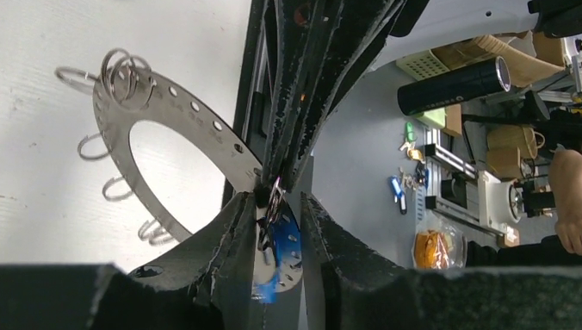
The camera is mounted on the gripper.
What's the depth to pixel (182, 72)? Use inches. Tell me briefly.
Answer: Around 18.1 inches.
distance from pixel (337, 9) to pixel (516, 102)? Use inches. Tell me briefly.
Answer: roughly 154.4 inches
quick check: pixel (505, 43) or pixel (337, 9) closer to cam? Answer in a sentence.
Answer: Pixel (337, 9) is the nearer one.
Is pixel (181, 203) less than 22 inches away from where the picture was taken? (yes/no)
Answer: yes
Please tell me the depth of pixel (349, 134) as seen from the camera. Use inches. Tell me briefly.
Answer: 27.1 inches or so.
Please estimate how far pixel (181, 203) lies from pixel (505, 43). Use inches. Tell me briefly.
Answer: Straight line: 26.6 inches.
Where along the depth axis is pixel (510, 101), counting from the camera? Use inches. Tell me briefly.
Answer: 140.8 inches from the camera.
